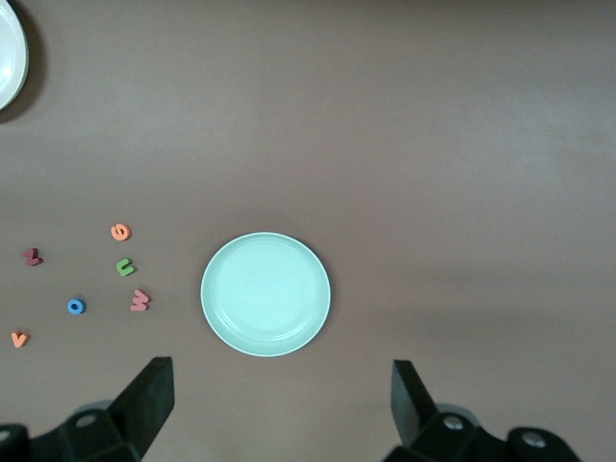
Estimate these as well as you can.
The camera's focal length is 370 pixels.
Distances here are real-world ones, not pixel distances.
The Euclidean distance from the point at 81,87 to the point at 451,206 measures 586 mm.
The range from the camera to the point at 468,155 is 556 mm.
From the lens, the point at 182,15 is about 533 mm away.
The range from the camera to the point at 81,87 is 551 mm.
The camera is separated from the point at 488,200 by 565 mm.
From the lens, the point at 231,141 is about 559 mm away.
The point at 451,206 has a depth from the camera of 568 mm.
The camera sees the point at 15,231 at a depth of 587 mm.
